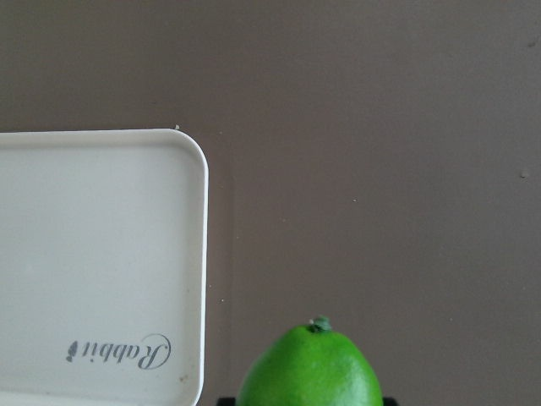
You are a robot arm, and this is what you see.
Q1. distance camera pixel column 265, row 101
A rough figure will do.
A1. 30 centimetres

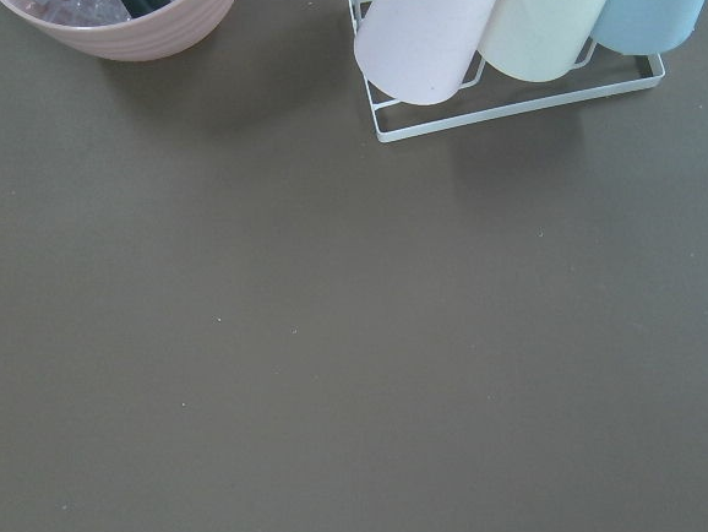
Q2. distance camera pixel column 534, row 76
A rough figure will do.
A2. 36 centimetres

